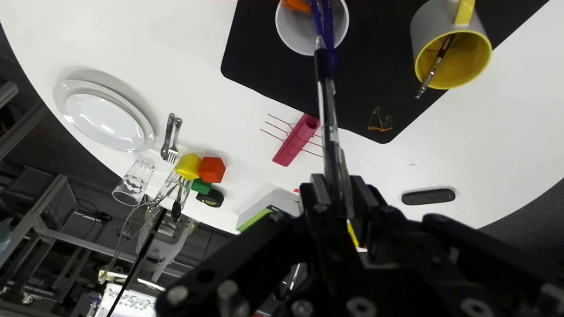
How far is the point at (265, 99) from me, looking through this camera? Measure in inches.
25 inches
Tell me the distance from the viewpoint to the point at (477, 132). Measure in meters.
0.59 meters
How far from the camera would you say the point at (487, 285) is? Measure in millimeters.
106 millimeters
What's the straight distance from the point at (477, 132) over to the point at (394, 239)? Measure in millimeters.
584 millimeters
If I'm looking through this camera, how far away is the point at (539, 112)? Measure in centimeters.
53 centimeters
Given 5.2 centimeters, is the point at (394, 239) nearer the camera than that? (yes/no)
No
